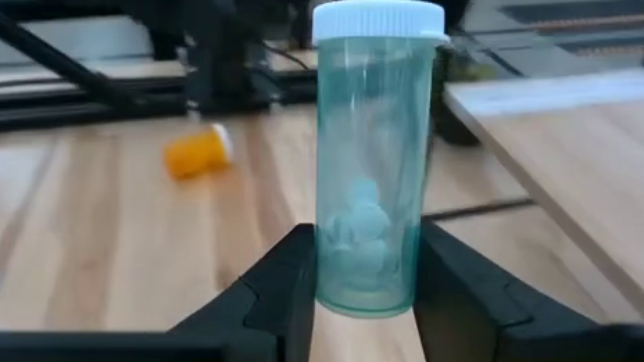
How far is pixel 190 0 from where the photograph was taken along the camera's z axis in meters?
0.154

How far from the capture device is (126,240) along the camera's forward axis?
0.417 m

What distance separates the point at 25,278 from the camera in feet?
1.244

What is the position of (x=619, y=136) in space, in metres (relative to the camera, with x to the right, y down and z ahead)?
(0.202, -0.030, 0.305)

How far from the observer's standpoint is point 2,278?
0.378 metres

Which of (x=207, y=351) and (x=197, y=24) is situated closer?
(x=207, y=351)

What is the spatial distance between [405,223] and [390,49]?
3.6 centimetres

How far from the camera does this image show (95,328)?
0.345 metres

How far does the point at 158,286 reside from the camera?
37.7 cm

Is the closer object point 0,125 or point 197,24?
point 197,24

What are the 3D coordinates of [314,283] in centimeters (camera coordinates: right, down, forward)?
(-0.2, 2.1, 9.4)

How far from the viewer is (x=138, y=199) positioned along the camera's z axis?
0.462m

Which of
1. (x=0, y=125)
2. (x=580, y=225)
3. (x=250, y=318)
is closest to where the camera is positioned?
(x=250, y=318)

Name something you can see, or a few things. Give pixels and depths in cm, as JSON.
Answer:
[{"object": "teal bottle", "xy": [372, 164], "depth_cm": 9.4}]

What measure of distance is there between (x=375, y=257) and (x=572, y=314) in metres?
0.039

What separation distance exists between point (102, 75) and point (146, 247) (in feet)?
0.866

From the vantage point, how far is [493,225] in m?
0.446

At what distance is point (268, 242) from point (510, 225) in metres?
0.237
